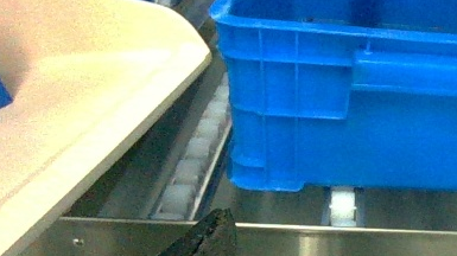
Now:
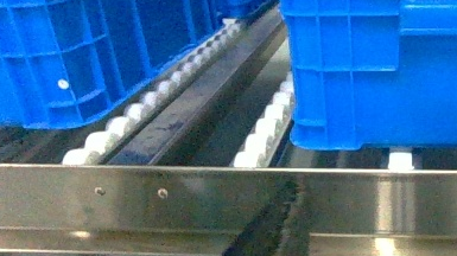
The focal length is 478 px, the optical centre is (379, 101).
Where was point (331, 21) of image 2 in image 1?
[277, 67]
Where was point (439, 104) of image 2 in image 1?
[387, 152]
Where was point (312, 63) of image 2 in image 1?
[254, 105]
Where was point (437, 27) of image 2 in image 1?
[392, 85]
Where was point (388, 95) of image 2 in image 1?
[334, 141]
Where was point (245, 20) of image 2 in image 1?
out of view
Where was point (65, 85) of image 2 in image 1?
out of view
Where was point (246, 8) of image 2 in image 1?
out of view
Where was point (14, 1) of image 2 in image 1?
out of view
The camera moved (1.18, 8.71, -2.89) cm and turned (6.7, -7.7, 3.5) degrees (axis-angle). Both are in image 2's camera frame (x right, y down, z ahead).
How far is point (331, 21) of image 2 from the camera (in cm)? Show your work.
Match in image 1: (277, 67)
Lens distortion: small
Without the rotation = (277, 67) rotated by (-6.7, 7.7, -3.5) degrees = (343, 127)
Disparity in y = 127 - 21 = 106 px
Pixels from centre = 127 - 101 = 26 px
Depth = (focal length × move down - pixels from centre × move ahead) / disparity = (478 × 8.71 - 26 × (-2.89)) / 106 = (4163.38 - (-75.14)) / 106 = 4238.52 / 106 = 40.0 cm
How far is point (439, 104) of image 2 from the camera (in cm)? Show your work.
Match in image 1: (387, 152)
Lens distortion: small
Without the rotation = (387, 152) rotated by (-6.7, 7.7, -3.5) degrees = (458, 208)
Disparity in y = 208 - 104 = 104 px
Pixels from centre = 208 - 101 = 107 px
Depth = (focal length × move down - pixels from centre × move ahead) / disparity = (478 × 8.71 - 107 × (-2.89)) / 104 = (4163.38 - (-309.23)) / 104 = 4472.61 / 104 = 43.0 cm
